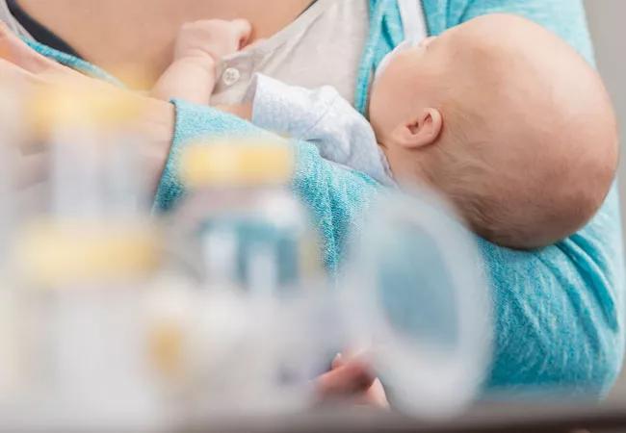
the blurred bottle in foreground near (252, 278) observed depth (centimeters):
45
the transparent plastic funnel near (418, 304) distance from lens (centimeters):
47
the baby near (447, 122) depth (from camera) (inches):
24
